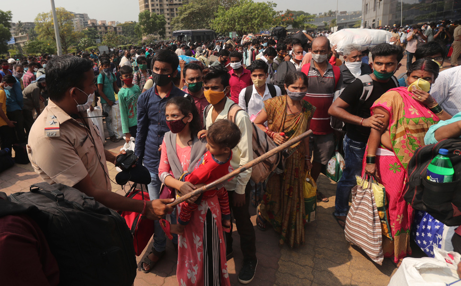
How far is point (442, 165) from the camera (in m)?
1.802
